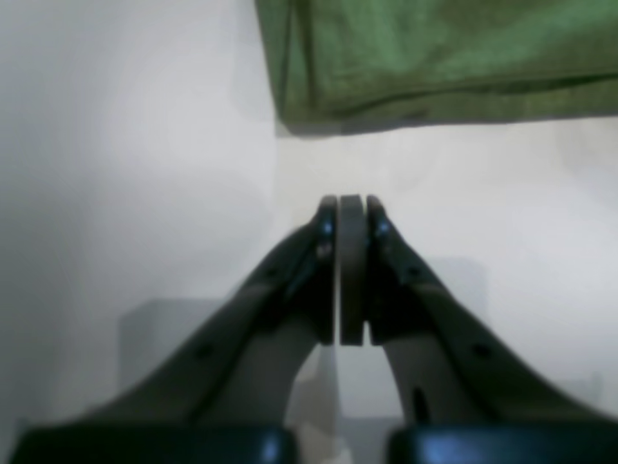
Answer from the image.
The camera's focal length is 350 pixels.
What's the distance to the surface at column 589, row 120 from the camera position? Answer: Estimated at 0.140 m.
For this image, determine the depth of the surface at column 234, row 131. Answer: 0.140 m from the camera.
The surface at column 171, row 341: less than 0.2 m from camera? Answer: Yes
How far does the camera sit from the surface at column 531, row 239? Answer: 0.143 m.
